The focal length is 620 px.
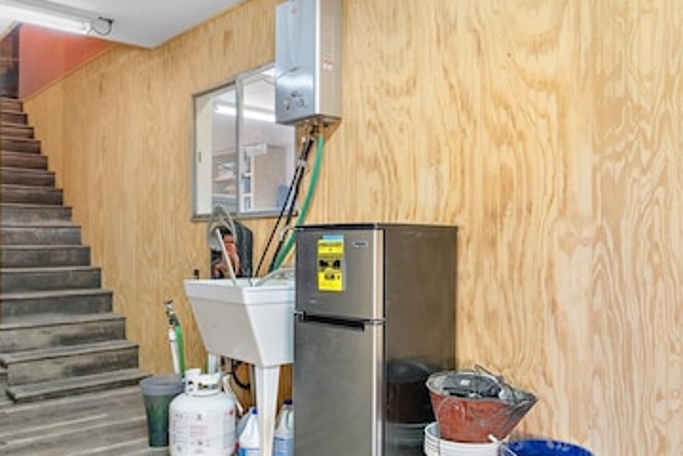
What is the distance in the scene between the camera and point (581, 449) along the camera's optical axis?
219 centimetres

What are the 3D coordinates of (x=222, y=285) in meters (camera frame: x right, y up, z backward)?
(-0.57, -0.28, -2.97)

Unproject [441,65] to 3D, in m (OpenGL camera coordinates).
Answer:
(0.44, 0.72, -2.77)

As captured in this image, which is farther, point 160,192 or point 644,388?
point 160,192

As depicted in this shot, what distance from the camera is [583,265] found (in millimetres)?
2256

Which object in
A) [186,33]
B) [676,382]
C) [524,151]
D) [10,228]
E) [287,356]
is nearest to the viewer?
[676,382]

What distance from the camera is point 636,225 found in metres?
2.12

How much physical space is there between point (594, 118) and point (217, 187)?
2702 mm

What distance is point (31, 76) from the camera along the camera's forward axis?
291 inches

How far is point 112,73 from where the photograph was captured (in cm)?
544

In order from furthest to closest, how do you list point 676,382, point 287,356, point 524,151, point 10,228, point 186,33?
1. point 10,228
2. point 186,33
3. point 287,356
4. point 524,151
5. point 676,382

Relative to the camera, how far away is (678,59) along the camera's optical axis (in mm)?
2032

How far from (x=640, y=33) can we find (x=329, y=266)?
141 cm

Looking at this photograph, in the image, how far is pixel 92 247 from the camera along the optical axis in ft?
19.0

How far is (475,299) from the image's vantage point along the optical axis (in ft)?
8.60

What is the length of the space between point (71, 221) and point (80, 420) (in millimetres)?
2920

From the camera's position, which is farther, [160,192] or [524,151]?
[160,192]

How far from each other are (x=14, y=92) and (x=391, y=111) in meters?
6.97

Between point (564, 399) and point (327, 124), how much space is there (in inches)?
70.4

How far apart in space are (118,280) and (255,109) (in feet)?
7.44

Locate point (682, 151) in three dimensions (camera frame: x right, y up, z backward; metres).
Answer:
(1.10, 0.25, -2.01)

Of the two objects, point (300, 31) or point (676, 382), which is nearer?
point (676, 382)

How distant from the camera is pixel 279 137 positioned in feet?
12.3
